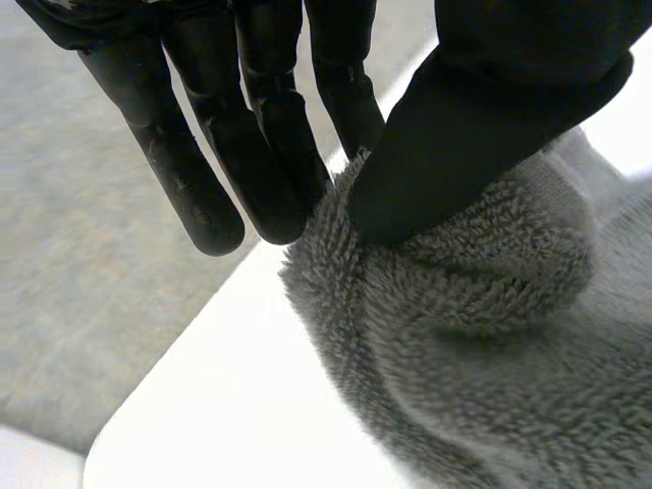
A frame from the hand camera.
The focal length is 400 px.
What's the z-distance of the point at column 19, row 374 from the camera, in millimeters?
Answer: It's about 564 millimeters away.
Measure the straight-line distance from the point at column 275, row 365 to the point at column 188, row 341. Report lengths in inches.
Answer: The distance is about 9.1 inches.
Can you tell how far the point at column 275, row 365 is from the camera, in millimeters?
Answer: The camera is 445 millimeters from the point at column 275, row 365.
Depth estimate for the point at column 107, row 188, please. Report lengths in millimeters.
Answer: About 564 millimeters from the camera.
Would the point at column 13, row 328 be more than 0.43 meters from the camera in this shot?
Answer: yep
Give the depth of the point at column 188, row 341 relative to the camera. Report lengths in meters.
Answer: Approximately 0.615 meters.
